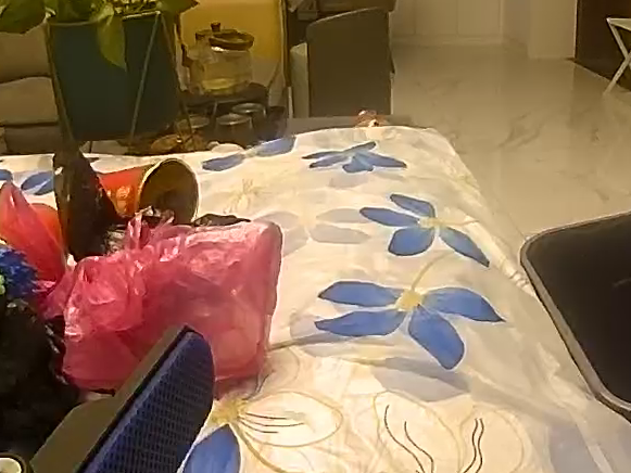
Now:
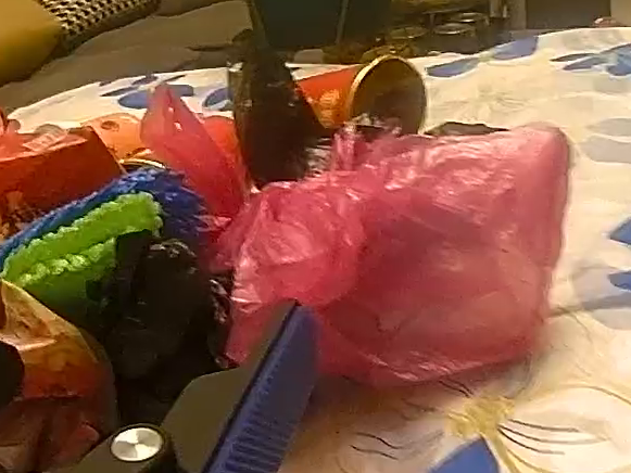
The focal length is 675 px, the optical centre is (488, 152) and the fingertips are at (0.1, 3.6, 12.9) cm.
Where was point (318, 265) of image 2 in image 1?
[119, 305]
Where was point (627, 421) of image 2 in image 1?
[319, 413]
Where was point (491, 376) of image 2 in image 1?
[233, 386]
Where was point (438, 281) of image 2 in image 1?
[195, 323]
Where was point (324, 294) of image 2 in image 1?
[122, 324]
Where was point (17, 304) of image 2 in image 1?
out of view
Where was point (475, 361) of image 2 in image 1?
[222, 376]
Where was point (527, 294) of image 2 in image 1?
[253, 333]
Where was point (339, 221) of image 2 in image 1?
[131, 281]
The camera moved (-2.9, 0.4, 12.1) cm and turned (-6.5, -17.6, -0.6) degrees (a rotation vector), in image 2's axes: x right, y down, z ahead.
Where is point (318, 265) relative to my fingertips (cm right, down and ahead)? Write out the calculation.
Match in image 1: (119, 305)
Lens distortion: too large to triangulate
Estimated depth ~ 18.0 cm
Right of the camera ~ -4.7 cm
Down from the camera ~ 3.1 cm
From the fingertips = (right, down, depth) - fingertips = (-4.7, 3.1, 18.0) - (0.1, 3.6, 12.9) = (-4.8, -0.5, 5.1) cm
Between the fingers? no
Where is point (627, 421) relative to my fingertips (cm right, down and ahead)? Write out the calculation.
Match in image 1: (319, 413)
Lens distortion: too large to triangulate
Estimated depth ~ 19.5 cm
Right of the camera ~ 4.3 cm
Down from the camera ~ 8.4 cm
From the fingertips = (right, down, depth) - fingertips = (4.3, 8.4, 19.5) - (0.1, 3.6, 12.9) = (4.2, 4.8, 6.6) cm
Between the fingers? no
